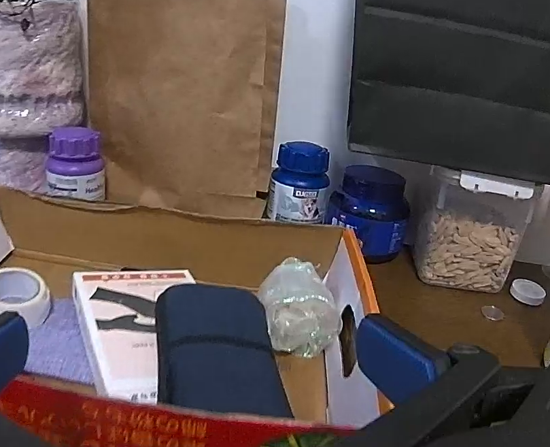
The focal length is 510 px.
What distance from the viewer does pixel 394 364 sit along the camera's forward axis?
11.5 cm

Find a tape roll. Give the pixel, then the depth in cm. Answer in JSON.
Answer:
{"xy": [16, 296], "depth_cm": 34.3}

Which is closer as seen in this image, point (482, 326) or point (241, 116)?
point (482, 326)

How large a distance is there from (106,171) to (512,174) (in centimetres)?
41.9

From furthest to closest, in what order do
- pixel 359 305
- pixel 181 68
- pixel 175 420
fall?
pixel 181 68, pixel 359 305, pixel 175 420

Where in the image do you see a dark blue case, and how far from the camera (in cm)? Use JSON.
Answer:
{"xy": [217, 347], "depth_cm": 28.2}

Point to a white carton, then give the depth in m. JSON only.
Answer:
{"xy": [125, 330], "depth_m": 0.319}

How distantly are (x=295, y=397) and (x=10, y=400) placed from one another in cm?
18.6

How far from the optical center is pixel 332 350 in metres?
0.353

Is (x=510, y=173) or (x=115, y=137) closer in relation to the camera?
(x=510, y=173)

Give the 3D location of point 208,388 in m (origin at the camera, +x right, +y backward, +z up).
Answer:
(-0.033, -0.252, -0.086)

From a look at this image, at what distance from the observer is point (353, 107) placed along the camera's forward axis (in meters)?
0.431

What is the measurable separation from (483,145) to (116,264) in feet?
1.134

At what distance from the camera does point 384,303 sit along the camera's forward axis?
457 millimetres

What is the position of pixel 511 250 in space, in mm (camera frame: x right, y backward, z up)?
(240, -470, -29)

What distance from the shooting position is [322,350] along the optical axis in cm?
37.1

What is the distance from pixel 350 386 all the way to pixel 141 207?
0.229 metres

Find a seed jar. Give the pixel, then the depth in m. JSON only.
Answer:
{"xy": [475, 231], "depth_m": 0.465}

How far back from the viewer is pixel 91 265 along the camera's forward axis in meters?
0.436

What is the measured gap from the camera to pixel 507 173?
424 mm

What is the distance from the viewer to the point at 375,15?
40.1 cm
